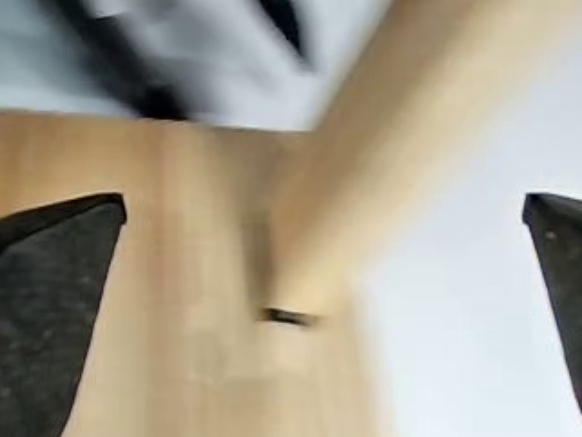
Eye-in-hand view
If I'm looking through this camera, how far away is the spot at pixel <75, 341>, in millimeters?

88 mm

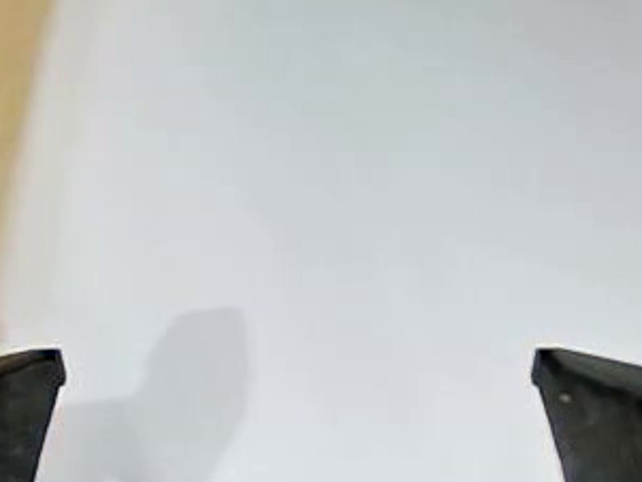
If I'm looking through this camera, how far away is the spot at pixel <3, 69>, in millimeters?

157 mm

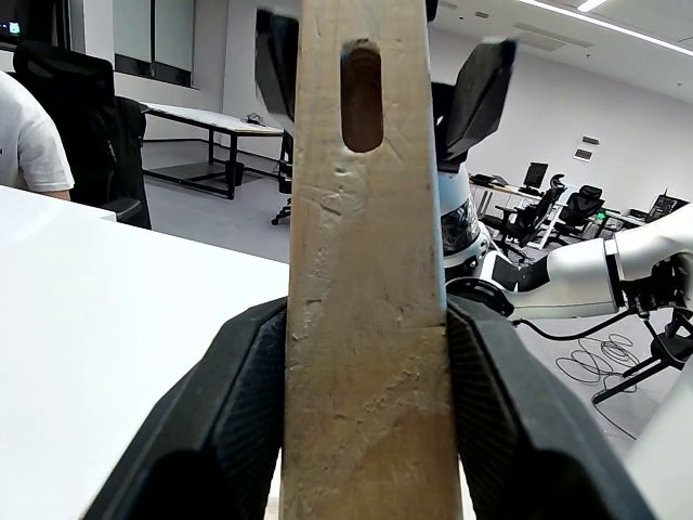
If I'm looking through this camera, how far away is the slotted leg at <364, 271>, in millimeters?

79 mm

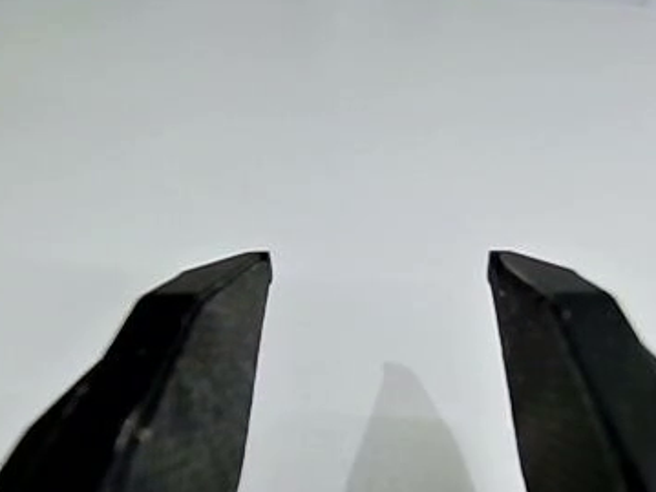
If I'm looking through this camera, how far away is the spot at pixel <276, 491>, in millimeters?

107 mm

